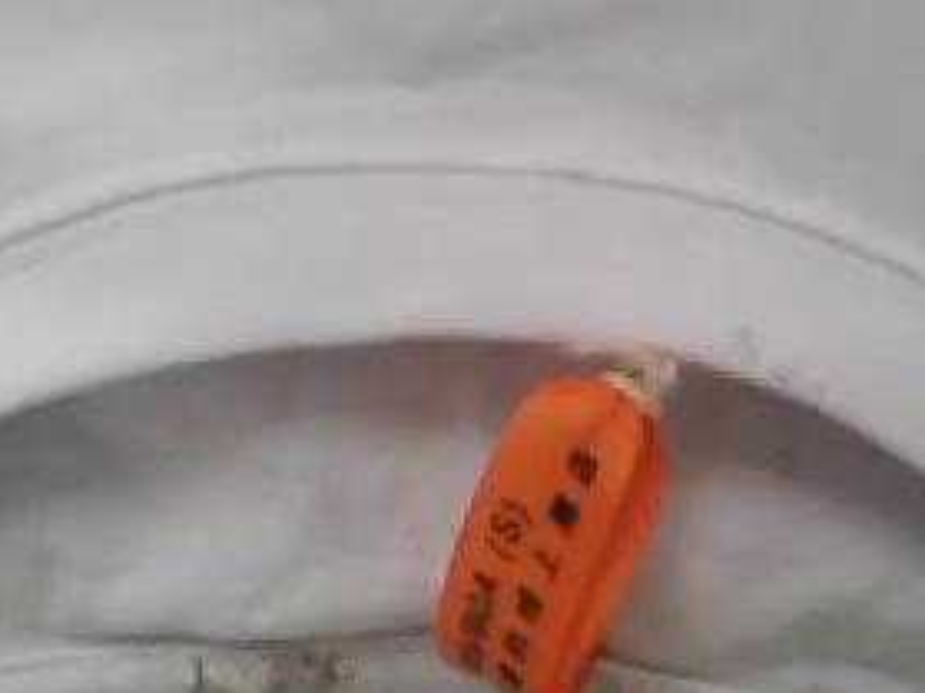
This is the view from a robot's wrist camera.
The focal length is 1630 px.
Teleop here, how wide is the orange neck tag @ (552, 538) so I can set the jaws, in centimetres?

1.7 centimetres

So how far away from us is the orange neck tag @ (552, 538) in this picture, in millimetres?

153 millimetres

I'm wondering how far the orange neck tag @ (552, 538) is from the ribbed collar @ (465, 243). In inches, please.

1.2 inches

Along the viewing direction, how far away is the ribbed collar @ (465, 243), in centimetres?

16.5 centimetres

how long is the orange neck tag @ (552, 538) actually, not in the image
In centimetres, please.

3.4 centimetres

